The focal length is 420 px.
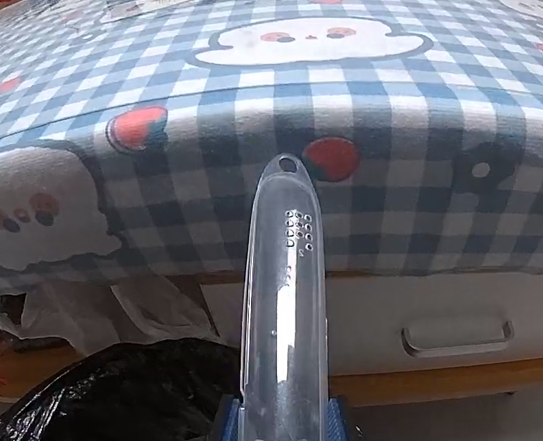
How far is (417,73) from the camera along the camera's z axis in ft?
0.583

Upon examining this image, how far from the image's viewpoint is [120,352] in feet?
1.005

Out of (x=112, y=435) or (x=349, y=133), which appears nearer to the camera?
(x=349, y=133)

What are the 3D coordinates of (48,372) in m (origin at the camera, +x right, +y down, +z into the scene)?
(-0.257, 0.160, 0.410)

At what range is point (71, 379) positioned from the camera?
0.949 feet

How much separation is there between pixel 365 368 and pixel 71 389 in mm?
259

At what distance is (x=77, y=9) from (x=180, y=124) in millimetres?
334

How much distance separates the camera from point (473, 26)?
0.236 m

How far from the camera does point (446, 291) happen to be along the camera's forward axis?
0.961ft

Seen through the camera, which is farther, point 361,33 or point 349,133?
point 361,33

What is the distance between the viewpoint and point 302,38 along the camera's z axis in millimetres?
215

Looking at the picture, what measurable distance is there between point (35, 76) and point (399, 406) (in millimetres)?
551

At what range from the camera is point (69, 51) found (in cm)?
26.2

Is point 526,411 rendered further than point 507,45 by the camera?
Yes

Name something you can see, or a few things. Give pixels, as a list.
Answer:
- clear plastic case (286, 352)

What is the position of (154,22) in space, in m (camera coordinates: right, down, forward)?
(-0.082, -0.144, 0.272)

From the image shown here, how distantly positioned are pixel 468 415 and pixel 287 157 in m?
0.510

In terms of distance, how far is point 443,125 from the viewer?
6.12 inches
